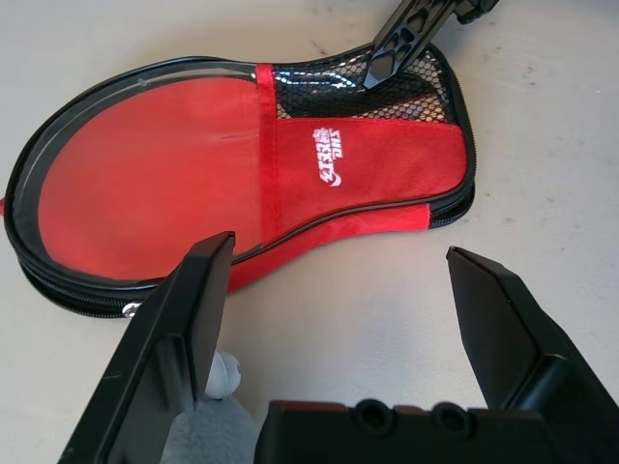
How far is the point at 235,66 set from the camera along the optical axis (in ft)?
0.828

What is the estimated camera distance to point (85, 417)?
0.202ft

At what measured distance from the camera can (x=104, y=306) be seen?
0.200 meters

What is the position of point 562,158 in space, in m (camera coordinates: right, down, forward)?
(0.167, -0.051, 0.250)

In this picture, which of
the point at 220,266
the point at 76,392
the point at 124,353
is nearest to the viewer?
the point at 124,353

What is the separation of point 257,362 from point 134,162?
143mm

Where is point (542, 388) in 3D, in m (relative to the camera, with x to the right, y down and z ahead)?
(0.049, 0.032, 0.080)

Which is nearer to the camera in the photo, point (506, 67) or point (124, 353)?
point (124, 353)

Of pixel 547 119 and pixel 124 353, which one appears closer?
pixel 124 353

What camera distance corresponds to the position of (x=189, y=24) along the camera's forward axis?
323 millimetres

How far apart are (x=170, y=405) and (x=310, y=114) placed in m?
0.191

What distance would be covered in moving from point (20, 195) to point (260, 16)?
0.227 m

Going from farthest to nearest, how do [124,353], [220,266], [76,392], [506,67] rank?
[506,67]
[76,392]
[220,266]
[124,353]

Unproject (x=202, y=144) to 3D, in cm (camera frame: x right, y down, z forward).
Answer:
(-6.7, -5.7, 23.9)

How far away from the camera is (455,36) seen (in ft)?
1.004

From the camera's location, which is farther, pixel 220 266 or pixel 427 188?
pixel 427 188

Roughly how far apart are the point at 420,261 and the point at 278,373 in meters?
0.105

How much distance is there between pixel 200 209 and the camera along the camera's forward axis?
0.224 meters

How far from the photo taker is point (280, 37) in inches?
12.01

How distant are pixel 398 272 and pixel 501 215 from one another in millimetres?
76

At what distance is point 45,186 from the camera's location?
225mm

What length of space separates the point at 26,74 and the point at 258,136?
0.754 feet

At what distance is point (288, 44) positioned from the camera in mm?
301
